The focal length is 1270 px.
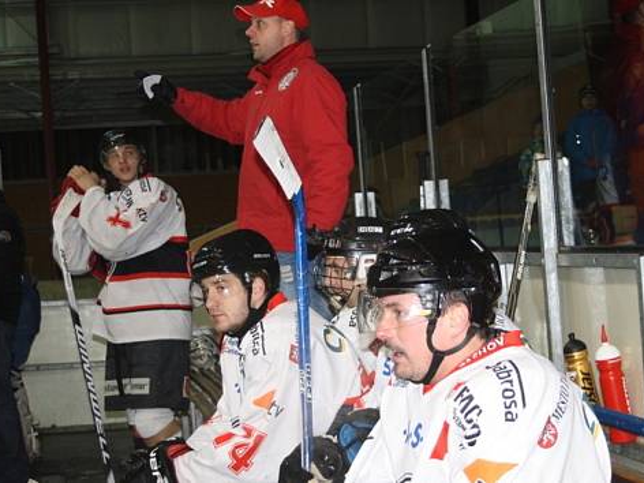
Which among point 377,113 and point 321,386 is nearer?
point 321,386

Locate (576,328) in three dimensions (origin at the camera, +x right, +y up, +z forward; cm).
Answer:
(85, -29, 424)

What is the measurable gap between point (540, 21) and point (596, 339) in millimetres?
1155

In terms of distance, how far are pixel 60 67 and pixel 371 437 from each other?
37.6 ft

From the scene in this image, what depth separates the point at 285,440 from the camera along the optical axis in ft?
11.4

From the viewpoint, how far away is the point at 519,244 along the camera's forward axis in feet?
15.3

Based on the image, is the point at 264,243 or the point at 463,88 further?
the point at 463,88

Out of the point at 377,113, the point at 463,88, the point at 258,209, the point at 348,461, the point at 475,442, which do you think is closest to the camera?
the point at 475,442

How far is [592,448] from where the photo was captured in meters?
2.26

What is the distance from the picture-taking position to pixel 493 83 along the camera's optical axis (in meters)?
5.17

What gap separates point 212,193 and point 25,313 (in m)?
10.1

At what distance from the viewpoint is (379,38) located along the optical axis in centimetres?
1427

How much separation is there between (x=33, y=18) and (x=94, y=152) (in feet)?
12.1

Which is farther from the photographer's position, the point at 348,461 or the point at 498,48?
the point at 498,48

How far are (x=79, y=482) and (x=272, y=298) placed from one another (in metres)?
3.27

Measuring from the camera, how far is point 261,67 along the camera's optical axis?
472cm

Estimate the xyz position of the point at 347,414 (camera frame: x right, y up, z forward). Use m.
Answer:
(0.07, -0.47, 3.45)

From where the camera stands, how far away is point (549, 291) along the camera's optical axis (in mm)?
4349

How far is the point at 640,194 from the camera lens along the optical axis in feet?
12.7

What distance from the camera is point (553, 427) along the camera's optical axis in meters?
2.15

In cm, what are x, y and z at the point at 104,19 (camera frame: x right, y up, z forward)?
(-235, 240, 1372)

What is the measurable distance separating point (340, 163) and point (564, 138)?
79cm

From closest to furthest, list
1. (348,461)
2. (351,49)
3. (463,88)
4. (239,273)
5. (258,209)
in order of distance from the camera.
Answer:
1. (348,461)
2. (239,273)
3. (258,209)
4. (463,88)
5. (351,49)
